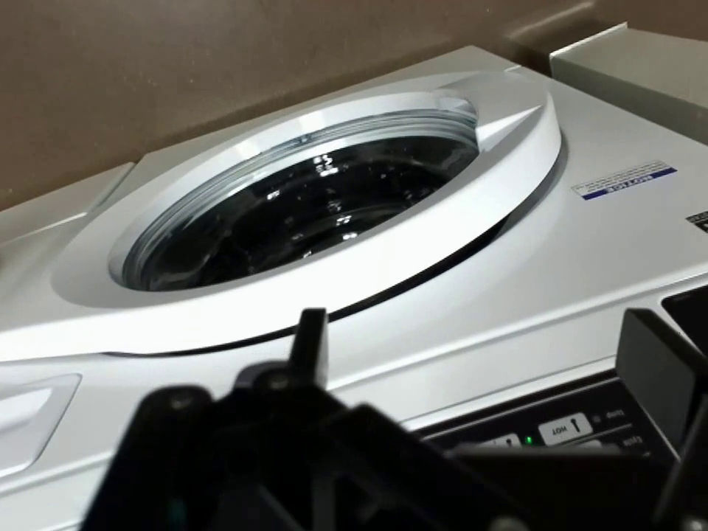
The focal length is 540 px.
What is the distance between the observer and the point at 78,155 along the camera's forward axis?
1.132 meters

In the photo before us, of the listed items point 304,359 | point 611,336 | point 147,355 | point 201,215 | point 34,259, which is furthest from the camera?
point 34,259

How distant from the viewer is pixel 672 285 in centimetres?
31.0

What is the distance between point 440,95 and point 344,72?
0.510 meters

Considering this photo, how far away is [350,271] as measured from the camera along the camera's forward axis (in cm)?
37.9

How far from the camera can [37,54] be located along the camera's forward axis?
1.033m

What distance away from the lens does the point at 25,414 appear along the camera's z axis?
0.413m

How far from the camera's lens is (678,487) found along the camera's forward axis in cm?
7.5

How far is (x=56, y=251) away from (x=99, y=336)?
0.416 metres

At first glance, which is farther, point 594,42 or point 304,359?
point 594,42

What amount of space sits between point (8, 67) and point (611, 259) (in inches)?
44.56

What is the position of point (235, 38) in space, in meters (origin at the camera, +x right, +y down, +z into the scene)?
(-0.228, -0.437, 1.052)

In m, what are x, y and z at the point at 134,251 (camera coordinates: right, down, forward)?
(-0.234, -0.015, 0.584)

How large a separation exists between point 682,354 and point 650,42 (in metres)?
0.908

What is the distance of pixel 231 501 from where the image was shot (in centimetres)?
27.5

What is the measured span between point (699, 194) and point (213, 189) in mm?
542

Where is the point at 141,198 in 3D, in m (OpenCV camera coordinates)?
(-0.256, -0.081, 0.662)

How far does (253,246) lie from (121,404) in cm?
31.7

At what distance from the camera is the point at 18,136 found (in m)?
1.100

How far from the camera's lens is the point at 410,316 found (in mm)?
364

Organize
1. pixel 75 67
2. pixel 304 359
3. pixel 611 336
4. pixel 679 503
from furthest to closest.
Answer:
pixel 75 67 > pixel 611 336 > pixel 304 359 > pixel 679 503

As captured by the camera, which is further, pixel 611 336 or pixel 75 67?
pixel 75 67

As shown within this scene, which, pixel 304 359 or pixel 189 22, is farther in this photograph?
pixel 189 22
